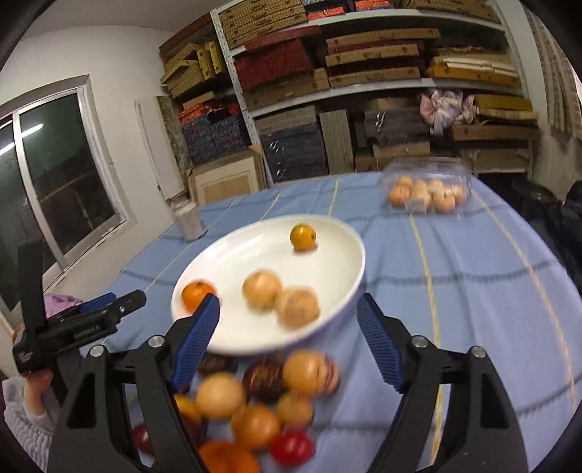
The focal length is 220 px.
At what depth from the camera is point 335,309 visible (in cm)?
18.8

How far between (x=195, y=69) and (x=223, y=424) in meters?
1.867

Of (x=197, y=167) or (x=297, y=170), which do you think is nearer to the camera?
(x=297, y=170)

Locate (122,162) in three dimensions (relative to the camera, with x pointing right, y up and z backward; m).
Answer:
(-1.099, 0.516, -1.125)

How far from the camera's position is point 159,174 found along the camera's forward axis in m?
1.390

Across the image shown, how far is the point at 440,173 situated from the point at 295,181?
118.5 centimetres

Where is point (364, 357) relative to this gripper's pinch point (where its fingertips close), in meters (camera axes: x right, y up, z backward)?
(0.068, -0.069, -0.043)

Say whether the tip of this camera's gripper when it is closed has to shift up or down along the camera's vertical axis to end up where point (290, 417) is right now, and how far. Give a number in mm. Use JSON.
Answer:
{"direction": "down", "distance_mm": 96}

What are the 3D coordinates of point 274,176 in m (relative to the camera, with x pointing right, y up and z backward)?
(-0.092, 0.427, -1.480)

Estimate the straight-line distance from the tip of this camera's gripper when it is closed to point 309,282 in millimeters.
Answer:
151

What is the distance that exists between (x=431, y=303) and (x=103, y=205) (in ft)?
5.498

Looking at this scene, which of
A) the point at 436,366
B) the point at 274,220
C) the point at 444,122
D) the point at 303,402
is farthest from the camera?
the point at 444,122

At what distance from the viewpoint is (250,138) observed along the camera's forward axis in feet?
4.641

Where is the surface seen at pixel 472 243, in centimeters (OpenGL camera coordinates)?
(26.4, -0.5, -23.7)

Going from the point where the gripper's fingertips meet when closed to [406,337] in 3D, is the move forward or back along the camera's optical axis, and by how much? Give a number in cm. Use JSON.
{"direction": "back", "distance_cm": 5.7}

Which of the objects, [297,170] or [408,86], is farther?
[297,170]

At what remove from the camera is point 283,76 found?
102.1cm

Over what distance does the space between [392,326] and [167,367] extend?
0.088 metres

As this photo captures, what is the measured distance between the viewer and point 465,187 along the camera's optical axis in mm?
275

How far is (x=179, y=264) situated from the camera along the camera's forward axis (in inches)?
16.99

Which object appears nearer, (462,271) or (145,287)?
(462,271)

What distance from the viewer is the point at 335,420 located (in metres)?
0.129

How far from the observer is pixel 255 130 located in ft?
4.399

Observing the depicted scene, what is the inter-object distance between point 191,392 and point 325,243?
0.864ft

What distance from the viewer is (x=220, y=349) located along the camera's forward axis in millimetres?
180

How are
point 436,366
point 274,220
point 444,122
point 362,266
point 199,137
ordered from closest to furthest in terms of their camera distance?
1. point 436,366
2. point 362,266
3. point 274,220
4. point 444,122
5. point 199,137

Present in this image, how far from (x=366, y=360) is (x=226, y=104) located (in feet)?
6.497
